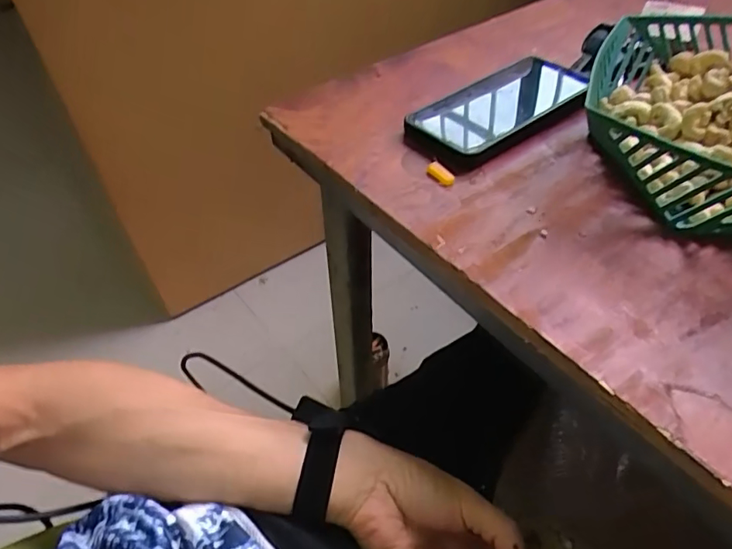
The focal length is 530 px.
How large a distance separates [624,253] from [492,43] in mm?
302

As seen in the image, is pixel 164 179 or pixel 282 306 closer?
pixel 164 179

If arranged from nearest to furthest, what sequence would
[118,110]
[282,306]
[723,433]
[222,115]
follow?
[723,433] < [222,115] < [118,110] < [282,306]

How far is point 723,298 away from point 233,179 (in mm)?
563

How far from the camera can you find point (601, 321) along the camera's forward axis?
297 mm

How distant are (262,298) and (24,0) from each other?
58.0cm

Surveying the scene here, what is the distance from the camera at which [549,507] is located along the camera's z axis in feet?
2.343

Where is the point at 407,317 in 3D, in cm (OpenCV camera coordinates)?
(7.8, 8.1, 100.1)

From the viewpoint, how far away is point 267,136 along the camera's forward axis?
1.851 feet

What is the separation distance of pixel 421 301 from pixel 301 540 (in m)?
0.673

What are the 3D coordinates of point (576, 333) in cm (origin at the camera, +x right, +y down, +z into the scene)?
(11.5, 3.2, 29.1)

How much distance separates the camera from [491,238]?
1.120ft

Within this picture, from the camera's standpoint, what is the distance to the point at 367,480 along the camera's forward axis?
0.347m

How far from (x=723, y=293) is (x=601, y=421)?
501mm

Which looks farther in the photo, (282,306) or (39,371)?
(282,306)

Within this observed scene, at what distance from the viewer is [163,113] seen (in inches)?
22.89

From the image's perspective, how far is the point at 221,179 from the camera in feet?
2.304

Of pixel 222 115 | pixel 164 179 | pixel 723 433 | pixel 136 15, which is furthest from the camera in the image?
pixel 164 179

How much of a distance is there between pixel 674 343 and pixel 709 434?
0.173ft

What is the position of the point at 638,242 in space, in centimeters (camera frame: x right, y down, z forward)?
(17.1, -2.0, 33.5)

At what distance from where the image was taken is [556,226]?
34.6cm

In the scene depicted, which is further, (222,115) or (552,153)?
(222,115)

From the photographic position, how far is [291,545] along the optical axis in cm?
32.1
